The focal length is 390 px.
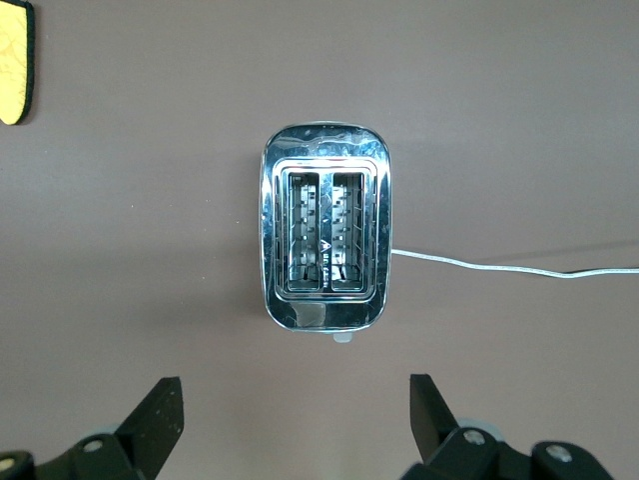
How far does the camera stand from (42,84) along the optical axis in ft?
1.97

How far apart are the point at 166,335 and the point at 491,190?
0.59m

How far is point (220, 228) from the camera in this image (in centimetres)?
63.1

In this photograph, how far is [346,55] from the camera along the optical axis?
600 mm

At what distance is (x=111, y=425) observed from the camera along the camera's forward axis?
0.67 metres

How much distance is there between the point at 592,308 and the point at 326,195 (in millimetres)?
528

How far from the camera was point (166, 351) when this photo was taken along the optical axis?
0.65m

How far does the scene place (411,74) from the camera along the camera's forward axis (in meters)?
0.60

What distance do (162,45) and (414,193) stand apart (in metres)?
0.46

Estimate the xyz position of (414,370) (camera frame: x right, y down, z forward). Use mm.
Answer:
(161, 222, 665)

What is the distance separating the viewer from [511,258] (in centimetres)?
64.2

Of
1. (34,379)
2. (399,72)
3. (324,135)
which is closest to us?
(324,135)

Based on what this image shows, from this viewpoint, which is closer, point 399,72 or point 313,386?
point 399,72

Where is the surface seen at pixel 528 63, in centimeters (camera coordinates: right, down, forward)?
(32.7, -28.1, 60.5)

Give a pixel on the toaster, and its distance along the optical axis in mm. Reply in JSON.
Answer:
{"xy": [324, 240], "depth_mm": 457}

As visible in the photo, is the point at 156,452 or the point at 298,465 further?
the point at 298,465

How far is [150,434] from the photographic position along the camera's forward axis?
0.401 feet

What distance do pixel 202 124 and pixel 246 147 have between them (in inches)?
3.06
